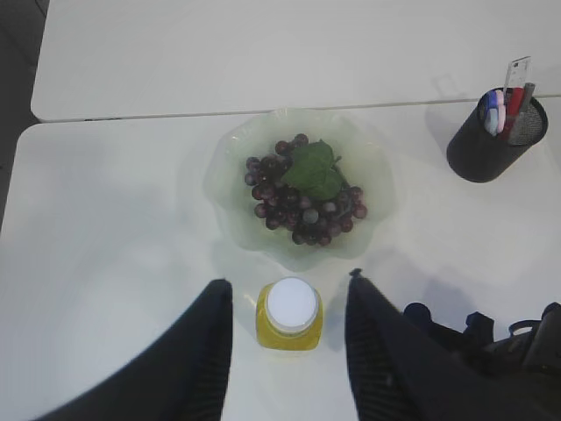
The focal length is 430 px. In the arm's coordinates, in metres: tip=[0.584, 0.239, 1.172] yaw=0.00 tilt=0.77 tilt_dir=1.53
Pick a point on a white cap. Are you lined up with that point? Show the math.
White cap: pixel (293, 303)
Going straight down, the gripper lands at: (270, 365)
Gap right in the image: about 0.014 m
Gap up in the image: about 0.036 m
Image right, in the arm's axes = (cos(yaw), sin(yaw)) = (cos(0.00), sin(0.00)) = (1.000, 0.000)
Image up, in the arm's axes = (-sin(yaw), cos(yaw)) = (0.000, 1.000)
Move = gap right * image right + gap up * image up = 0.014 * (1.000, 0.000) + 0.036 * (0.000, 1.000) = (0.014, 0.036) m
Target = tip + move = (0.584, 0.239) + (0.014, 0.036) = (0.598, 0.275) m
Length of the move = sqrt(0.014^2 + 0.036^2) = 0.039 m
Lined up (within 0.02 m)? 0.039 >= 0.02, so no
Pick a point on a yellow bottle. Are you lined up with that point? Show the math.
Yellow bottle: pixel (289, 322)
Going straight down, the gripper lands at: (270, 365)
Gap right in the image: about 0.011 m
Gap up in the image: about 0.023 m
Image right, in the arm's axes = (cos(yaw), sin(yaw)) = (cos(0.00), sin(0.00)) = (1.000, 0.000)
Image up, in the arm's axes = (-sin(yaw), cos(yaw)) = (0.000, 1.000)
Move = gap right * image right + gap up * image up = 0.011 * (1.000, 0.000) + 0.023 * (0.000, 1.000) = (0.011, 0.023) m
Target = tip + move = (0.584, 0.239) + (0.011, 0.023) = (0.595, 0.262) m
Length of the move = sqrt(0.011^2 + 0.023^2) = 0.025 m
Lined up (within 0.02 m)? 0.025 >= 0.02, so no
